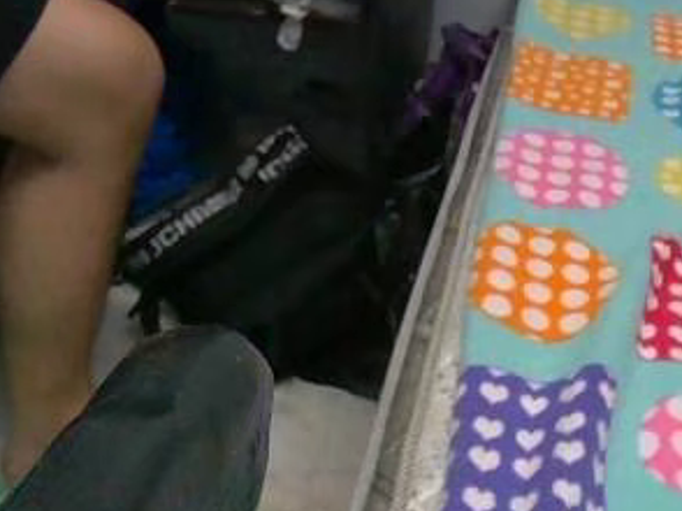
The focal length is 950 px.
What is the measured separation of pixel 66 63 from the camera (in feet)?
2.741

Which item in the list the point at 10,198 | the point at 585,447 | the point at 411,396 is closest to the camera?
the point at 585,447

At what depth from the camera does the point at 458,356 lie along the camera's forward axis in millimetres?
645

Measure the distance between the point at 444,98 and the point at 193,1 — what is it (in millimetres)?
321

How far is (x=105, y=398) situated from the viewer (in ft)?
0.280

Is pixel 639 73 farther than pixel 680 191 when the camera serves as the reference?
Yes

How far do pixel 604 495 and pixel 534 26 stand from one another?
681 mm

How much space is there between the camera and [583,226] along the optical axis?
30.63 inches

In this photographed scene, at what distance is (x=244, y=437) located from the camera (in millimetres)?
93

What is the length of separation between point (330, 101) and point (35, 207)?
418mm

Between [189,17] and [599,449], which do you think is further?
[189,17]

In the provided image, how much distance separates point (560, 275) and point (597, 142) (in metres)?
0.222

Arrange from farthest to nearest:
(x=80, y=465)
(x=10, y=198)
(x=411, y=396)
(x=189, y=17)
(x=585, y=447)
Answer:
(x=189, y=17), (x=10, y=198), (x=411, y=396), (x=585, y=447), (x=80, y=465)

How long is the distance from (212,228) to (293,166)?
5.41 inches

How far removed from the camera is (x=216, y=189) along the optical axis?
1.276 meters

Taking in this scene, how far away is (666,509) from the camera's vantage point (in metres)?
0.541

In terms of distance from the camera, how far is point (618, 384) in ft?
2.054

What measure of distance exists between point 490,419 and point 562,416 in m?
0.048

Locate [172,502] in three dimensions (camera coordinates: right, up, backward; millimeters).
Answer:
(-13, -19, -74)

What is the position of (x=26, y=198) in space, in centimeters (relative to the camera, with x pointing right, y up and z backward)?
(-27.5, 4.9, -90.0)

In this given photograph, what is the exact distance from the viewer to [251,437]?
0.315 feet

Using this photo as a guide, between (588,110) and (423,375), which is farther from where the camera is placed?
(588,110)

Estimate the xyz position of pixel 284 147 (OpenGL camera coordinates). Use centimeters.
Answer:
(-6.7, 13.4, -121.7)
